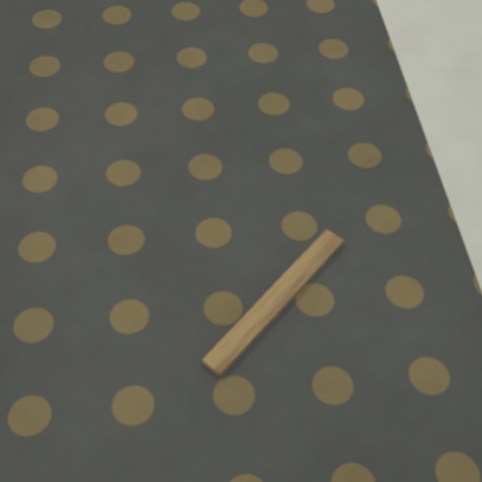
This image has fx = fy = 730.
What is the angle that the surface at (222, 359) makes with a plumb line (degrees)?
about 90°
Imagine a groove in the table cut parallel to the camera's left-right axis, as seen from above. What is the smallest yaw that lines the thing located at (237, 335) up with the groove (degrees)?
about 51°
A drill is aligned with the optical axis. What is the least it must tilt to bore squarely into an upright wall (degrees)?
about 55°
